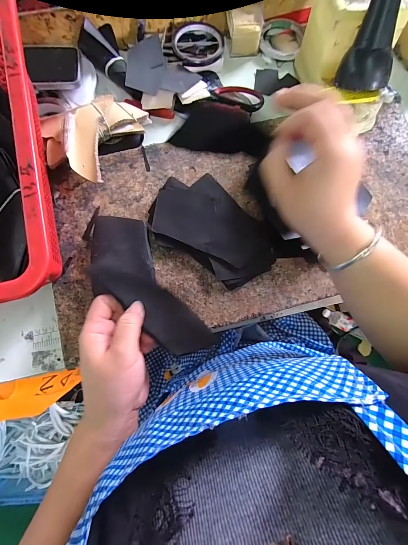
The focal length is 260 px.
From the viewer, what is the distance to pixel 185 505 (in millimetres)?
151

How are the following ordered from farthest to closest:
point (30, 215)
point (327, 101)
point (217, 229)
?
point (217, 229) → point (30, 215) → point (327, 101)

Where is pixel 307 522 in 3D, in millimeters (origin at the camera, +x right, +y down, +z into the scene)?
(54, 130, 137)

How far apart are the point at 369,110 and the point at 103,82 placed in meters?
0.429

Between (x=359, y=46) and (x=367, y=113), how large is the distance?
8.1cm

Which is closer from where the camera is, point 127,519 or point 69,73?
point 127,519

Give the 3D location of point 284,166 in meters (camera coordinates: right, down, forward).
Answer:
(0.068, -0.090, 0.224)

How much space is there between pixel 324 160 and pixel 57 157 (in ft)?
1.233

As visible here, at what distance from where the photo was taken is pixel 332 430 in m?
0.152

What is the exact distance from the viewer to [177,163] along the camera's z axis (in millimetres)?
409

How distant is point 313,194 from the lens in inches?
8.81

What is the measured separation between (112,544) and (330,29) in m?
0.569

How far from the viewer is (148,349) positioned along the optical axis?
265 millimetres

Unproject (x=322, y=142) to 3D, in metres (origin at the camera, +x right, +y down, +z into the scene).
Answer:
(0.094, -0.103, 0.209)

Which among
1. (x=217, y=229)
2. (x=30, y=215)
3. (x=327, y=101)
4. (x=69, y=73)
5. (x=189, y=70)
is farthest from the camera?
(x=189, y=70)

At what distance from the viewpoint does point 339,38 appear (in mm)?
358

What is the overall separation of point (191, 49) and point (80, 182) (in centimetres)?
30.9

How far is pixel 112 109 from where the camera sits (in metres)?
0.406

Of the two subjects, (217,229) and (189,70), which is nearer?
(217,229)

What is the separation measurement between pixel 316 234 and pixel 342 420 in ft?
0.495

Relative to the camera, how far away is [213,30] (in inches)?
18.01

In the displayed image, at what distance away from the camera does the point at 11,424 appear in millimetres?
907
